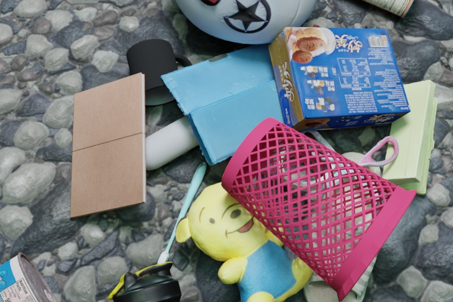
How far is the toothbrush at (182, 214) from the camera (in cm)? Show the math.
Opposite edges: (204, 162), (161, 264)
Real size across the view ≈ 17.6 cm
Size in pixels = sqrt((204 - 161)^2 + (264 - 162)^2) = 111 px
Focal length ≈ 570 px
Distance from the camera = focal length * real size / size in pixels = 570 * 17.6 / 111 = 90.4 cm
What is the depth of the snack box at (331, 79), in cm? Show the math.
Opposite edges: (274, 79), (402, 79)
Real size across the view ≈ 20.9 cm
Size in pixels = 402 - 274 = 128 px
Distance from the camera = focal length * real size / size in pixels = 570 * 20.9 / 128 = 93.1 cm
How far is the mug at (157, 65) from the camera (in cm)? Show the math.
Opposite edges: (158, 38), (158, 105)
Real size across the view ≈ 11.2 cm
Size in pixels = 105 - 38 = 67 px
Distance from the camera = focal length * real size / size in pixels = 570 * 11.2 / 67 = 95.3 cm
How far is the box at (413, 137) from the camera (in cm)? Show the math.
Opposite edges: (422, 80), (404, 188)
Real size across the view ≈ 18.6 cm
Size in pixels = sqrt((422 - 404)^2 + (188 - 80)^2) = 109 px
Distance from the camera = focal length * real size / size in pixels = 570 * 18.6 / 109 = 97.3 cm
